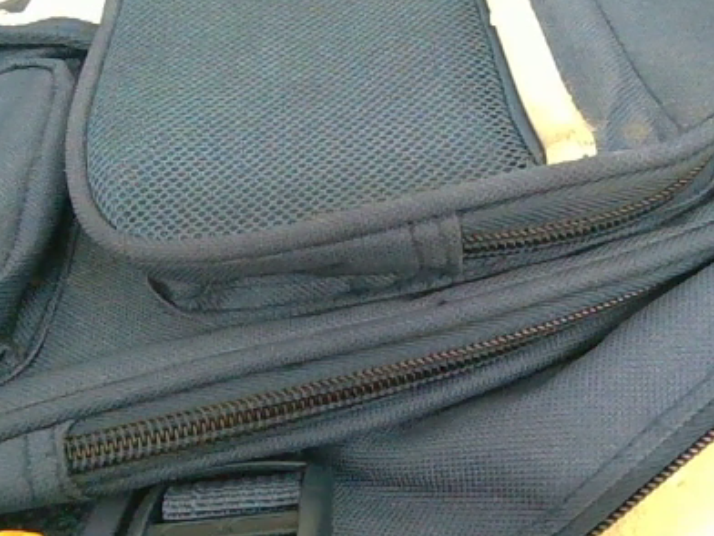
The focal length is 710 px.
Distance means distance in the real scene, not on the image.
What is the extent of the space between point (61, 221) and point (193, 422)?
0.064 metres

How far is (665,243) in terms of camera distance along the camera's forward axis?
13.9 centimetres

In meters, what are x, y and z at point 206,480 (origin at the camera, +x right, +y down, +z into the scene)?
(-0.029, 0.041, 0.138)

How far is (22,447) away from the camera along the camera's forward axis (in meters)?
0.133

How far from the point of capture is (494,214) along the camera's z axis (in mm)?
132

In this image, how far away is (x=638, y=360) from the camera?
0.131 meters

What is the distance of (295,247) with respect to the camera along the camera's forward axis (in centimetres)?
13.2

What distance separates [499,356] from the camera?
13.9cm

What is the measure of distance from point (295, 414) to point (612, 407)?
0.059 meters

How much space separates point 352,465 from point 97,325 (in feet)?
0.202

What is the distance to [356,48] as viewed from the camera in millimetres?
169

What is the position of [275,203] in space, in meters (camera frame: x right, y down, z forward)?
(-0.015, -0.012, 0.137)

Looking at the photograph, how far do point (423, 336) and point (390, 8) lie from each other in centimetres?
8.9

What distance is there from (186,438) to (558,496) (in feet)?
0.227

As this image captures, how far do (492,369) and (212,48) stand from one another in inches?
3.97

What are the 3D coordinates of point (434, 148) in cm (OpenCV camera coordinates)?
(1.6, -2.4, 14.2)

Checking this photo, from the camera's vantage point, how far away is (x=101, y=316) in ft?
0.503

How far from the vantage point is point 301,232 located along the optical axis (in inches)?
5.16
